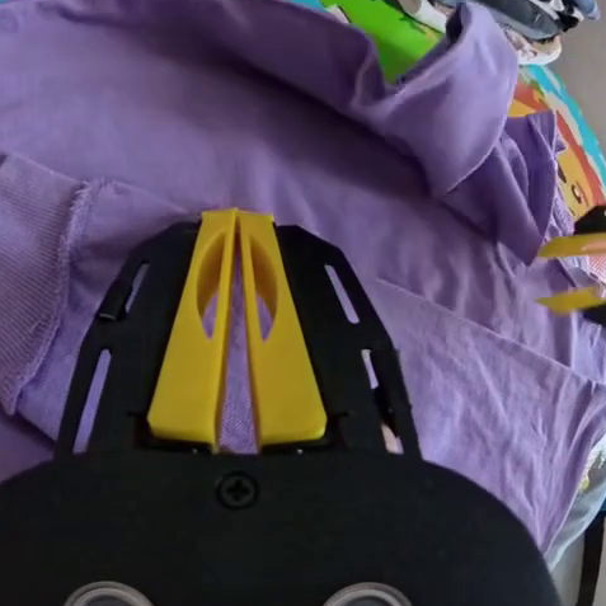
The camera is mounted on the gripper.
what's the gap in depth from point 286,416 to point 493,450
222 millimeters
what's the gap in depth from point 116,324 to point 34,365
68 millimeters
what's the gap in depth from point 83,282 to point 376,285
94 millimeters
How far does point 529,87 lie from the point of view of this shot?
602 millimeters
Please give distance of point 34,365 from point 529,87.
910 millimeters
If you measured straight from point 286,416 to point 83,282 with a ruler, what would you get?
150 millimeters
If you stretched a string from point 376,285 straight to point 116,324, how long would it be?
209 millimeters
